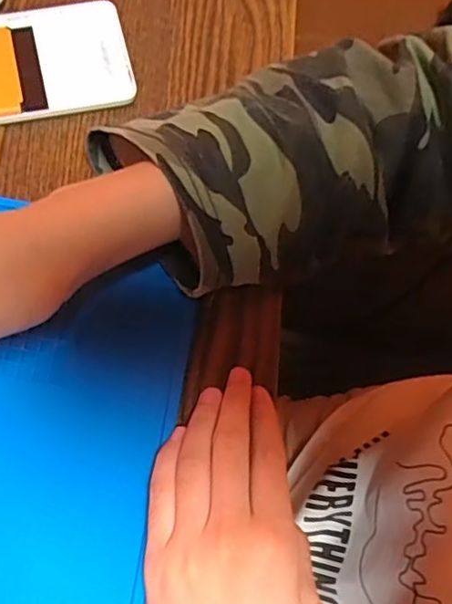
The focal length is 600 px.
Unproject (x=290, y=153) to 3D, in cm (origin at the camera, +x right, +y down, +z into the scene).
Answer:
(2.7, -6.6, 30.4)

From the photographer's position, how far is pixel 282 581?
0.226 meters

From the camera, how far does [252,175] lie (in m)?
0.291

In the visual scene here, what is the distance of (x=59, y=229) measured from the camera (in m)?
0.246

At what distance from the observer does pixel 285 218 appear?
0.305 meters

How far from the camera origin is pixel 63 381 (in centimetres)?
28.6

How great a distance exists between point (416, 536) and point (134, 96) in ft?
1.063

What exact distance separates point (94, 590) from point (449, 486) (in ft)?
0.754

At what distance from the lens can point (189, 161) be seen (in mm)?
282

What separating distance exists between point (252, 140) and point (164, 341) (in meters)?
0.103

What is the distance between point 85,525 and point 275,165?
0.189m

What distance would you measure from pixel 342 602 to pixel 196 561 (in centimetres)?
23.7

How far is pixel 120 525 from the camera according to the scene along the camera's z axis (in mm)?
265

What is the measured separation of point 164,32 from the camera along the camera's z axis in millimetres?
404

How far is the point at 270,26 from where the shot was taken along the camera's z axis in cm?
41.6

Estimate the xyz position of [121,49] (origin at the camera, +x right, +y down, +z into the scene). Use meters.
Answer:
(-0.066, -0.147, 0.382)

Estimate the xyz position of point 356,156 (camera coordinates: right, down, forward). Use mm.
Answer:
(60, -66, 316)
